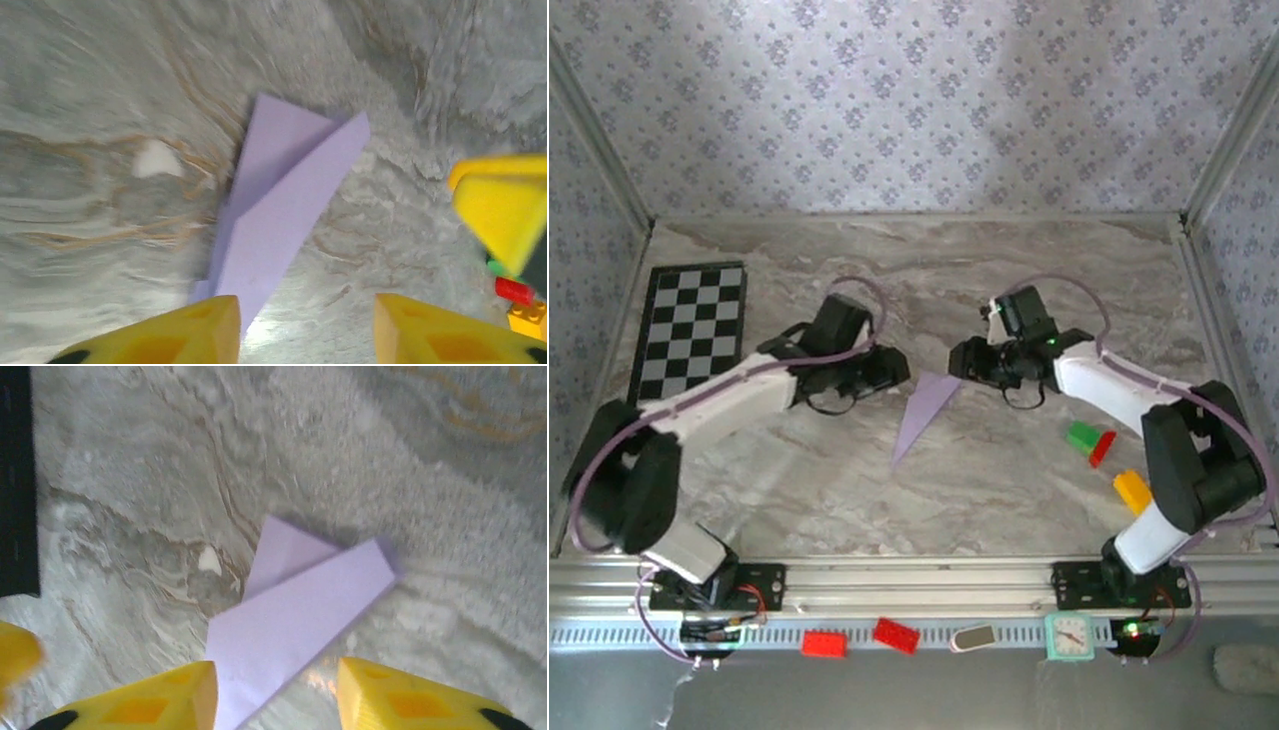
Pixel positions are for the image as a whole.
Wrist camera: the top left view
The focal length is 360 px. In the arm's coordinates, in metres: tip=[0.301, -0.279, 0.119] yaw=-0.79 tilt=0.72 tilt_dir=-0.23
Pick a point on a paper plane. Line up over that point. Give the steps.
Paper plane: at (281, 205)
Spot straight below the gripper: (177, 234)
Error right in the picture ≈ 0.059 m
Error up in the picture ≈ 0.009 m
Picture right, in the arm's axes = (cos(yaw), sin(yaw)) = (cos(-0.79), sin(-0.79)) = (0.704, -0.710)
Picture up, in the arm's axes = (-sin(yaw), cos(yaw)) = (0.710, 0.704)
Move = error right × picture right + error up × picture up = 0.059 × (0.704, -0.710) + 0.009 × (0.710, 0.704) = (0.048, -0.036) m
New position = tip + move = (0.301, -0.279) + (0.048, -0.036) = (0.349, -0.315) m
Distance to move = √(0.048² + (-0.036)²) = 0.060 m
Lined up already (within 0.02 m)? 0.060 ≥ 0.02, so no
